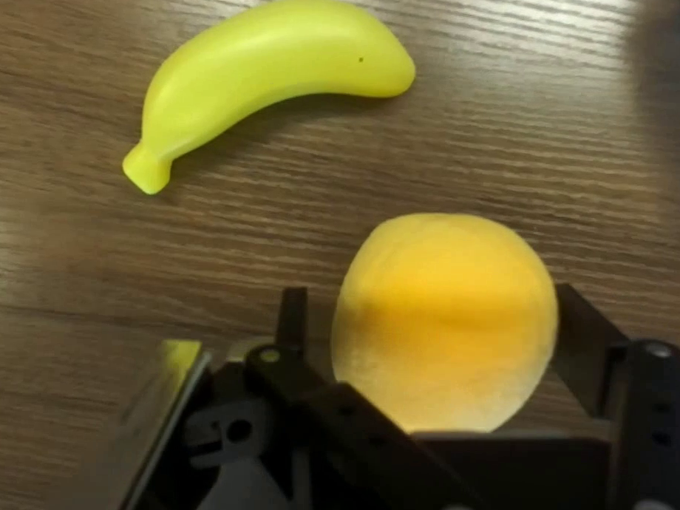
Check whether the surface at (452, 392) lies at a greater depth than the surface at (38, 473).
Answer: No
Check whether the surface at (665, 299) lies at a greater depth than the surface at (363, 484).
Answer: Yes
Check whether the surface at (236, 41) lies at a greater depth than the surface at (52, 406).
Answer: No
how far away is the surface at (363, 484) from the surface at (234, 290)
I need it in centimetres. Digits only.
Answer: 13.9
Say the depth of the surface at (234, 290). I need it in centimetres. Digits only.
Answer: 20.9
